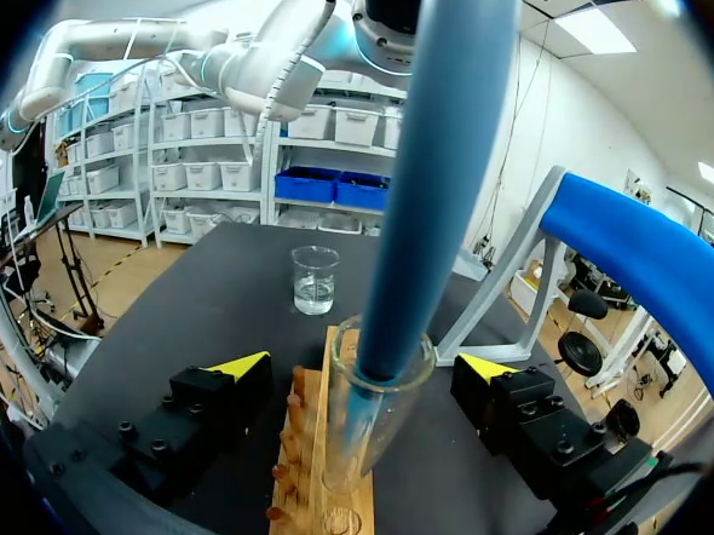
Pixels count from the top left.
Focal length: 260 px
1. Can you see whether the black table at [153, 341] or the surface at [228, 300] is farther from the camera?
surface at [228, 300]
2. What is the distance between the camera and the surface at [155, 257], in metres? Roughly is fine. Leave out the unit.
1.73
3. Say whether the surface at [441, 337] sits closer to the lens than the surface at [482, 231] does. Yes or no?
Yes.
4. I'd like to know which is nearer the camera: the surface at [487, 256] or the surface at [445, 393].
surface at [445, 393]
